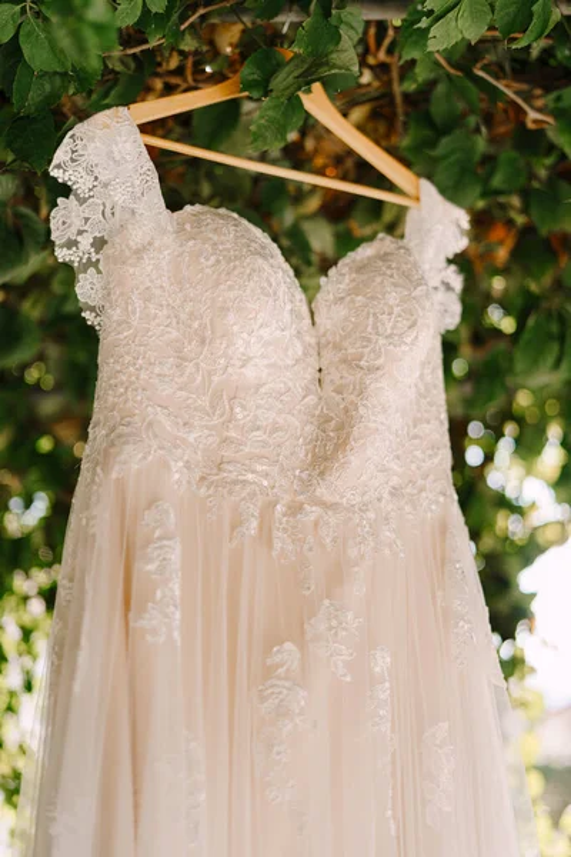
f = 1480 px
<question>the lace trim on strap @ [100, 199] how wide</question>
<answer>Approximately 0.14 m.</answer>
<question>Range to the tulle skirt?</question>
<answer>Around 1.65 m.</answer>
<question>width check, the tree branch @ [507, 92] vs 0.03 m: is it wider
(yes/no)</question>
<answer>no</answer>
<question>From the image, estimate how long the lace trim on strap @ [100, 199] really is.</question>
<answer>I'd put the lace trim on strap @ [100, 199] at 0.24 m.</answer>
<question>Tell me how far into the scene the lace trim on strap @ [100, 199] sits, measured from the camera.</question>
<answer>The depth is 1.71 m.</answer>
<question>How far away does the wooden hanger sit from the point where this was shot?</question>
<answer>About 1.88 m from the camera.</answer>
